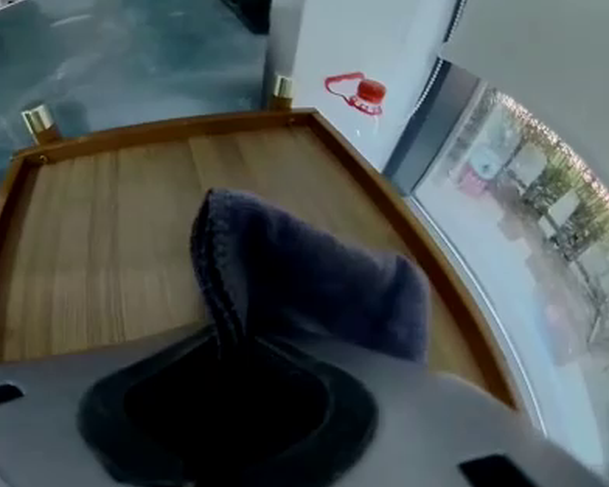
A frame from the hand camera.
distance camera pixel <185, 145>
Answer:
I'd say 6.6 in.
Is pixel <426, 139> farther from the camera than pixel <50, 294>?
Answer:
yes
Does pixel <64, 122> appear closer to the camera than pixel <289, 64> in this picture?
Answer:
yes
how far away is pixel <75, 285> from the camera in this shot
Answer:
Somewhere near 3.5 in.
